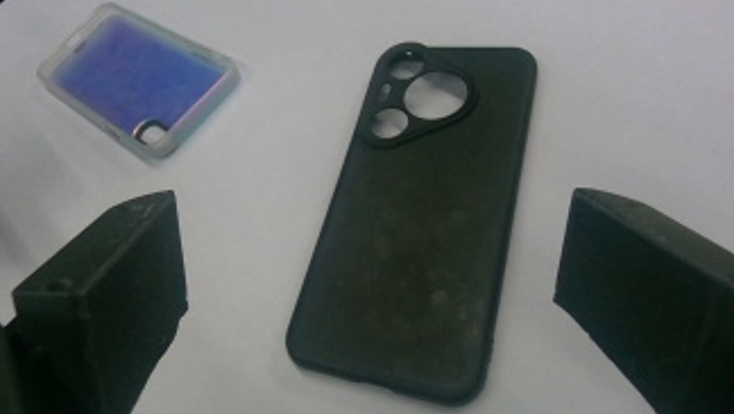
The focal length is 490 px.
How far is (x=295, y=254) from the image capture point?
0.719 ft

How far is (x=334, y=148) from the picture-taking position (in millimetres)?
245

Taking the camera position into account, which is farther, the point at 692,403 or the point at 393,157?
the point at 393,157

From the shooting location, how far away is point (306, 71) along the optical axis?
27.6cm

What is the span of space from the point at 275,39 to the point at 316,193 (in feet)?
0.381

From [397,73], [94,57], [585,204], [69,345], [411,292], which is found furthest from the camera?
[94,57]

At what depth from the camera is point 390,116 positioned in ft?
0.797

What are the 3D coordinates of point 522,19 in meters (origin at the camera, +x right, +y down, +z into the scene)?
(0.078, -0.095, 0.258)

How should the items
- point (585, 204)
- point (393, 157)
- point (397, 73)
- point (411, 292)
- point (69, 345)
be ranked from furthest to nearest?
point (397, 73) → point (393, 157) → point (411, 292) → point (585, 204) → point (69, 345)

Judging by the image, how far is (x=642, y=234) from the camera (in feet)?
0.269

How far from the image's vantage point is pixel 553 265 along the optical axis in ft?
0.630

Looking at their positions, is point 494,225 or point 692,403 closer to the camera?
point 692,403

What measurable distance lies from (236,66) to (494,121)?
0.153 meters

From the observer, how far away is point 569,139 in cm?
21.8

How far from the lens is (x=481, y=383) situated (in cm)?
17.3

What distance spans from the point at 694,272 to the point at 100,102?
32.6 centimetres

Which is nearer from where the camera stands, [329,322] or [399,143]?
[329,322]

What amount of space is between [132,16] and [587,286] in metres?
0.354

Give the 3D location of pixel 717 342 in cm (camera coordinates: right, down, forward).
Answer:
(4.9, 1.9, 7.1)

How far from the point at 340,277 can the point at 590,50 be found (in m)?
0.158

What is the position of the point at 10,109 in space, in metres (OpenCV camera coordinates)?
(-0.247, -0.068, 0.327)

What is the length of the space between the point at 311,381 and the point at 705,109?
0.194m

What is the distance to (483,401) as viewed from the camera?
173 mm
